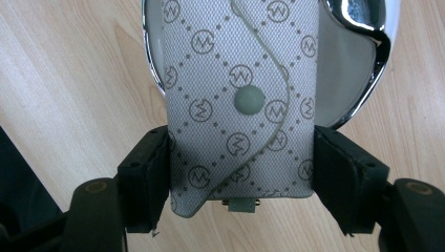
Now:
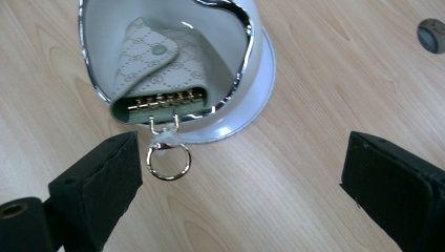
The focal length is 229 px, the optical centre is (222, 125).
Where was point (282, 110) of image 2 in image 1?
hidden
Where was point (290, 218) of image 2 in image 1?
[310, 217]
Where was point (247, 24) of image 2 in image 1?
[384, 61]
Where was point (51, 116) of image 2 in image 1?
[86, 68]
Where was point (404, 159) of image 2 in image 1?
on the gripper
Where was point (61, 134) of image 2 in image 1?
[96, 92]
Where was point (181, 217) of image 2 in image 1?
hidden
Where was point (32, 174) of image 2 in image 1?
[65, 129]
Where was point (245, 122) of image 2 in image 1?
hidden
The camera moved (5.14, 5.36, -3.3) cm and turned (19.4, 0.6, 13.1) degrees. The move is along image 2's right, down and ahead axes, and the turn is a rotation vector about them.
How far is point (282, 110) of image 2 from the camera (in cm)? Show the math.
Match in image 1: hidden, so can't triangulate
Estimated depth: about 25.2 cm
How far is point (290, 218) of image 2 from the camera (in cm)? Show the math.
Match in image 1: (310, 217)
Lens distortion: small
With the camera's turn undone = (310, 217) rotated by (-19.4, -0.6, -13.1) degrees = (358, 294)
Shift in y = 294 - 218 = 76 px
Pixels from centre = 294 - 125 = 169 px
Depth = (focal length * move down - pixels from centre * move ahead) / shift = (229 * 5.36 - 169 * (-3.3)) / 76 = (1227.44 - (-557.7)) / 76 = 1785.14 / 76 = 23.5 cm
